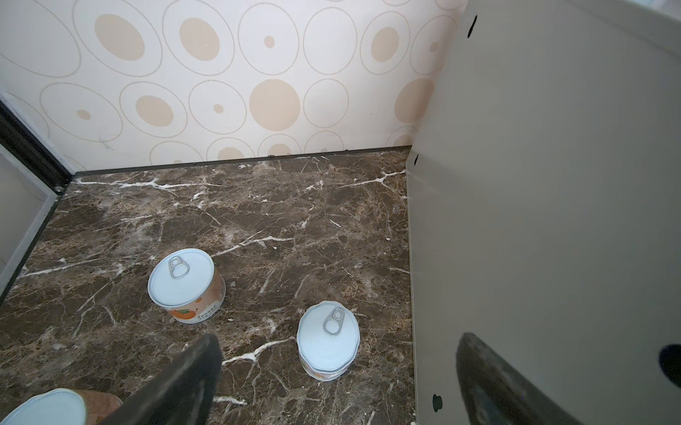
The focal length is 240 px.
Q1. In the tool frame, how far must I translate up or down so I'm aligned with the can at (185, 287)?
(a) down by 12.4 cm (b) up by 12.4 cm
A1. a

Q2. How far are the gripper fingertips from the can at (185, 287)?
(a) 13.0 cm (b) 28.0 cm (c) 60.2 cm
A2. b

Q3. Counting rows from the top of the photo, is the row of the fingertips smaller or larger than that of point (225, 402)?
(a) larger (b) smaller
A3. b

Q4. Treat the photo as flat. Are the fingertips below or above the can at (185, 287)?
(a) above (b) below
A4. b

